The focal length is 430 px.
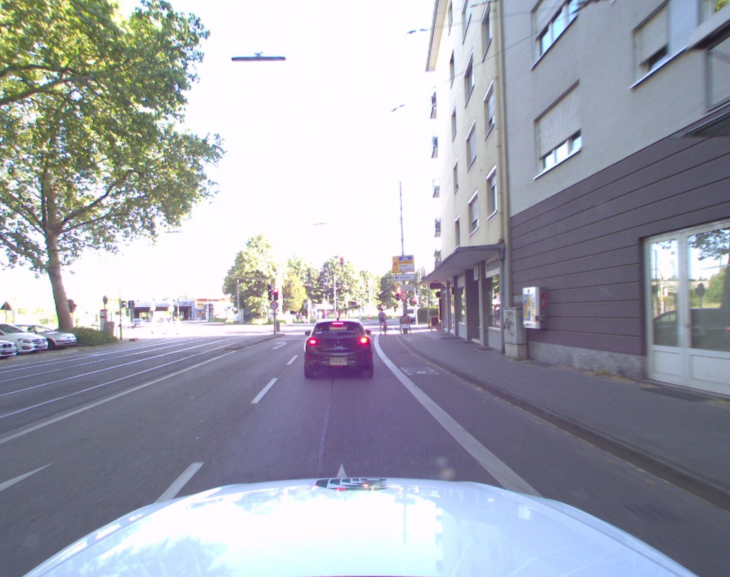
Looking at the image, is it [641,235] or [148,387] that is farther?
[148,387]

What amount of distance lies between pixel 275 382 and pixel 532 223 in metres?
7.62

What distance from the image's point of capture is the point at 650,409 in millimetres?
5824

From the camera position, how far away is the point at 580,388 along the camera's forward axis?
7.41 m

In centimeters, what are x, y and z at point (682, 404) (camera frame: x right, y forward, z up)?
(425, 595, -156)

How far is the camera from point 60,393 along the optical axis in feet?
27.8

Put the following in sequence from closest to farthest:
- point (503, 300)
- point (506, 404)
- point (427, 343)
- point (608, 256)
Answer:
point (506, 404)
point (608, 256)
point (503, 300)
point (427, 343)

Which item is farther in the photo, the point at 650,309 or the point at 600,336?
the point at 600,336

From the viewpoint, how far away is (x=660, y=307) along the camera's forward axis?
742 cm

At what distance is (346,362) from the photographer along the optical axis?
987 centimetres

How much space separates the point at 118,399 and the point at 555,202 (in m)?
10.2

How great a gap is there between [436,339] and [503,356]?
8.77 metres

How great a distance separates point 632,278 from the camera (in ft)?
25.9

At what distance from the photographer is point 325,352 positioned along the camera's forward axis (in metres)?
9.90

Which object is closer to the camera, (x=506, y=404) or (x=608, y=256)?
(x=506, y=404)

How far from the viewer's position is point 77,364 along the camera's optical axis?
47.6 feet

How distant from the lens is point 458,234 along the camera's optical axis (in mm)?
22518

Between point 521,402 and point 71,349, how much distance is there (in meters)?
25.8

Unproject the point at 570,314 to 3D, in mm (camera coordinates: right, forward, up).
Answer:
(4524, 9801, -593)

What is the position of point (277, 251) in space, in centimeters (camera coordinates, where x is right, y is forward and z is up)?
(-1537, 7491, 615)

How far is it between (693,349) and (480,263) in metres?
9.91

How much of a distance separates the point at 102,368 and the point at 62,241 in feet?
67.4

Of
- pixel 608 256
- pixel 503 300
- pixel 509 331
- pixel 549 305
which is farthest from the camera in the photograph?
pixel 503 300
